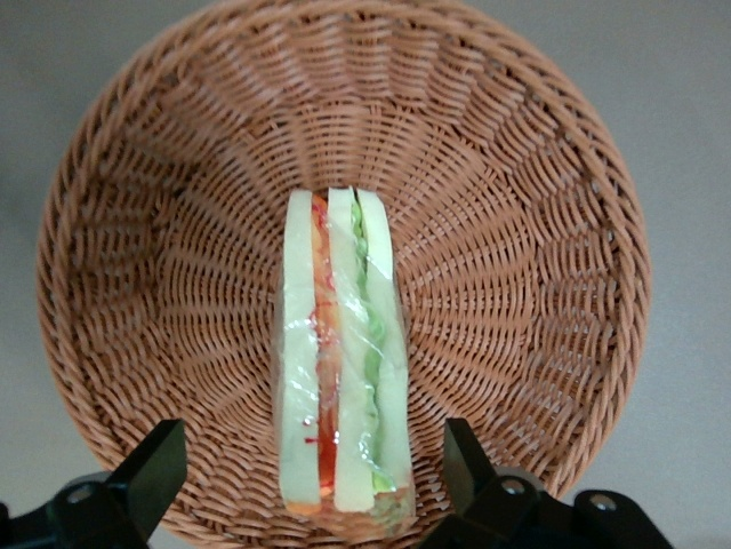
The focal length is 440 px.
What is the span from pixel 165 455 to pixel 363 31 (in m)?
0.187

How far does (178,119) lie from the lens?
0.218 metres

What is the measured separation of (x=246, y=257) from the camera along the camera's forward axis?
0.251 metres

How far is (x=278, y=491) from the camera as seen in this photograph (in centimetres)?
25.7

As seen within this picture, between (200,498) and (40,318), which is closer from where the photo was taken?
(40,318)

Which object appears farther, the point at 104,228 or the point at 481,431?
the point at 481,431

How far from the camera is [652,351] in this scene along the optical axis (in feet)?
0.860

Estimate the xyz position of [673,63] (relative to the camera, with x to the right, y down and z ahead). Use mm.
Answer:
(163, -116, 236)

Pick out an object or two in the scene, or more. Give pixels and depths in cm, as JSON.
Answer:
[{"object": "basket", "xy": [513, 229], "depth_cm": 24.3}, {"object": "sandwich", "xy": [340, 378], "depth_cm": 16.5}]

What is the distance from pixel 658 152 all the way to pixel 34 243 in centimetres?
36.8

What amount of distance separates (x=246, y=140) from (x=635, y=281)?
8.21 inches

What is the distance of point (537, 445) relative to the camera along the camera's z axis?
232mm

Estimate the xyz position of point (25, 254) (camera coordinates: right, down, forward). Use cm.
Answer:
(-21.0, -1.6, 26.9)

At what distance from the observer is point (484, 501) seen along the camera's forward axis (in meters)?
0.100

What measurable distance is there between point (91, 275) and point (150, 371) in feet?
0.206

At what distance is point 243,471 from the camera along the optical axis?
0.841 ft

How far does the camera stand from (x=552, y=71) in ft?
0.627

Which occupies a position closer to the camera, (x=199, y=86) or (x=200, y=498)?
(x=199, y=86)
